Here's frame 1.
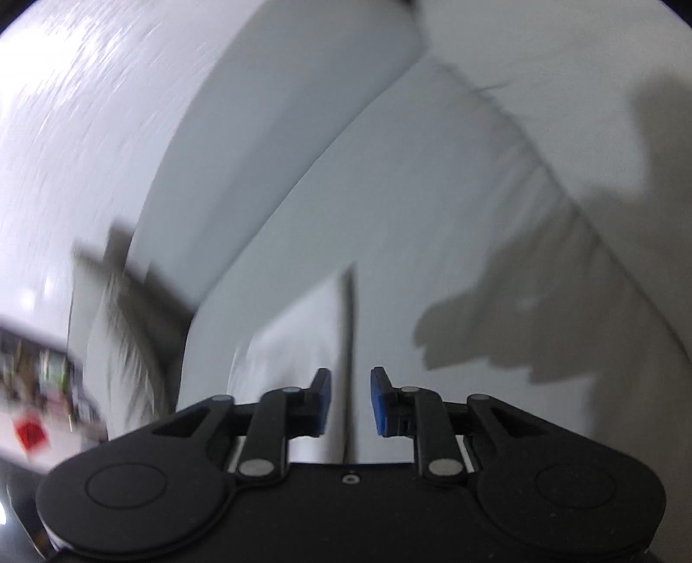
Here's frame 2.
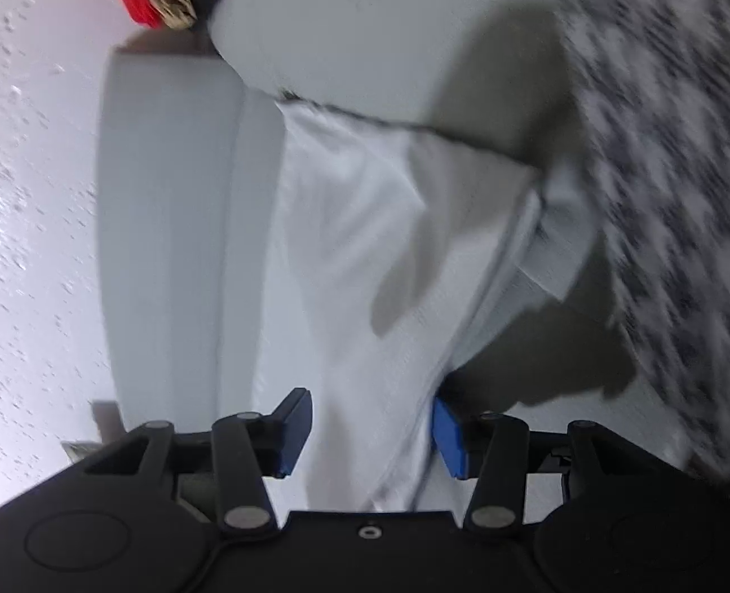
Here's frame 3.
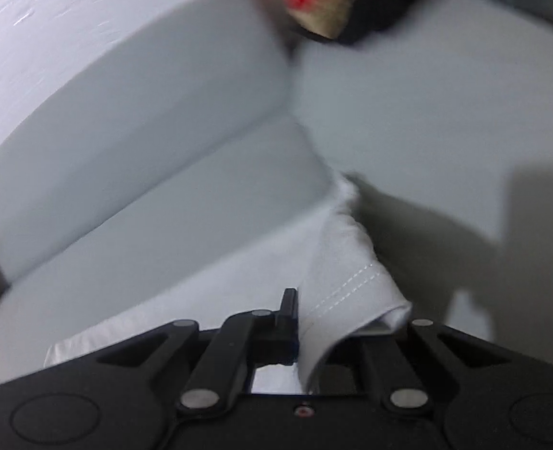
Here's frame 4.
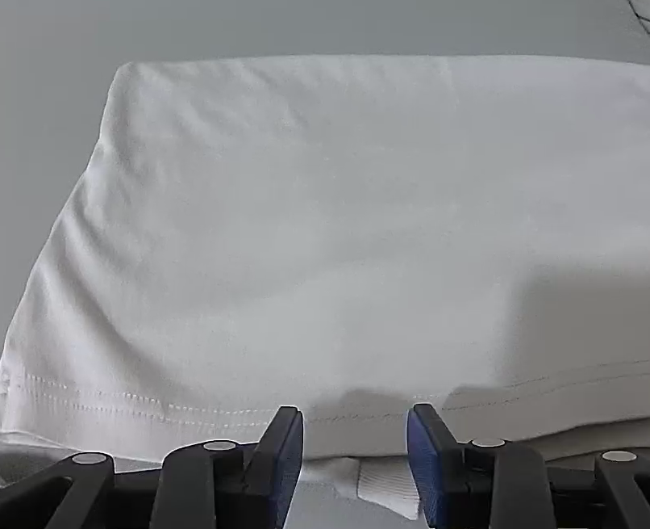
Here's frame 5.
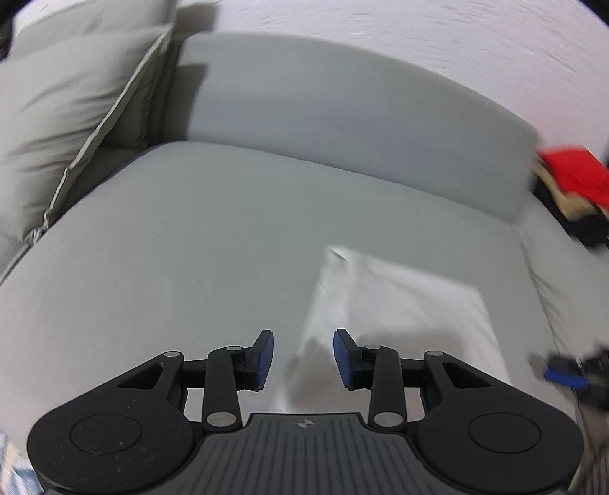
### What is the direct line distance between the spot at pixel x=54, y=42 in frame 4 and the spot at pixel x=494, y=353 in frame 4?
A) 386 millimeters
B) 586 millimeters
A) 386 millimeters

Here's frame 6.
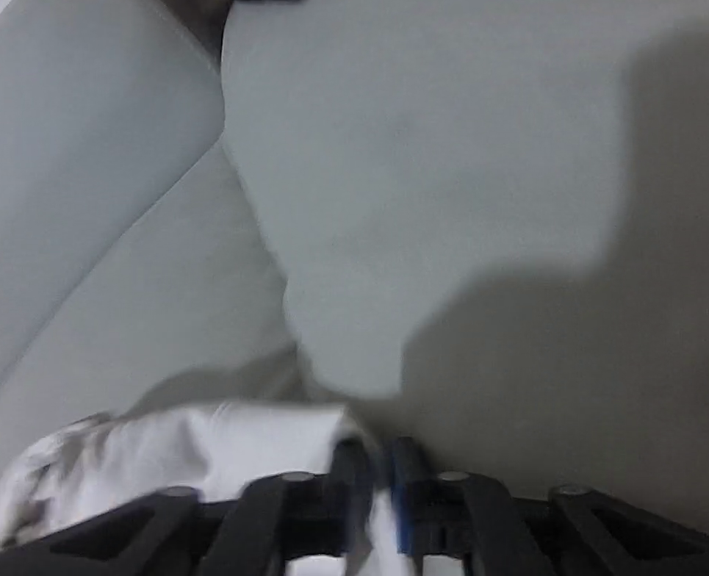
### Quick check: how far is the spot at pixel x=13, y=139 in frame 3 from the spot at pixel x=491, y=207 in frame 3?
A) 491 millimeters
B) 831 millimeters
B) 831 millimeters

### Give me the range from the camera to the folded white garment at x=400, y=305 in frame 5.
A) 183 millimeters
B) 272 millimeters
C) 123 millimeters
B) 272 millimeters

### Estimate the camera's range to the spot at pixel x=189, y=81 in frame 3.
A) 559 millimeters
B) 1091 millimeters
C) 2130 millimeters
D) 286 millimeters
A) 559 millimeters

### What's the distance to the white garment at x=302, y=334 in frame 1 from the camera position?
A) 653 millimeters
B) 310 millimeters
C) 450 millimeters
B) 310 millimeters

